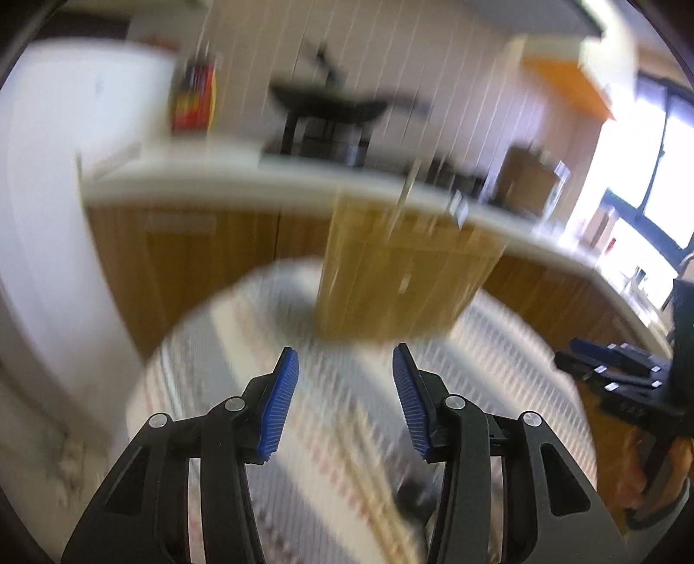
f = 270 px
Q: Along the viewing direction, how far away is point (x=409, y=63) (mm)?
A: About 697 mm
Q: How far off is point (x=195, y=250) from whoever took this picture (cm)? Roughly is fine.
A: About 42 cm
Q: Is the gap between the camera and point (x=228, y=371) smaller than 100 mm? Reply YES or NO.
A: NO
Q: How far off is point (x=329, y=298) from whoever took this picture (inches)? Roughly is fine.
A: About 10 in
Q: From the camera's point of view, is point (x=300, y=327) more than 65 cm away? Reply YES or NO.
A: NO
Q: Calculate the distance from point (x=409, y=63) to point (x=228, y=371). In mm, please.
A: About 1069 mm
